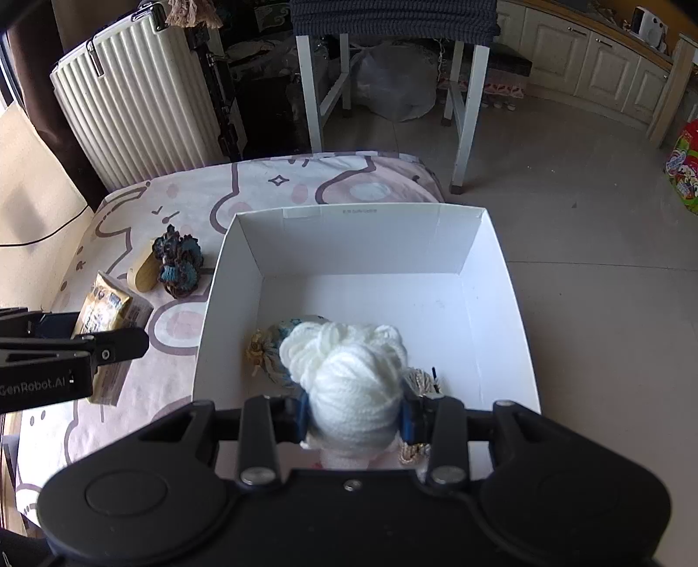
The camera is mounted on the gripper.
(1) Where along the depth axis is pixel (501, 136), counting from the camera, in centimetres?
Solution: 104.4
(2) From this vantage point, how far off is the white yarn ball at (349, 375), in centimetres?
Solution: 10.3
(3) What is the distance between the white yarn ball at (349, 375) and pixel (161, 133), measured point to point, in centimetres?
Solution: 65.9
